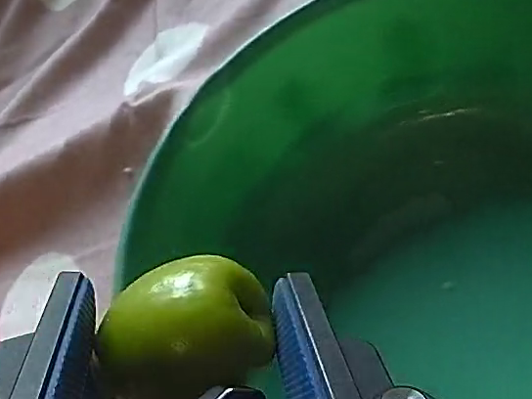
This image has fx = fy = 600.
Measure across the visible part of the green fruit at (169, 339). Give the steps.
Real size ≈ 3.7 cm
Edges: (100, 374), (265, 293)
Size in pixels = √((265 − 100)² + (374 − 293)²) = 184 px
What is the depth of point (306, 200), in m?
0.27
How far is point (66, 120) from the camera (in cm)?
40.9
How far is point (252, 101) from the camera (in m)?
0.25
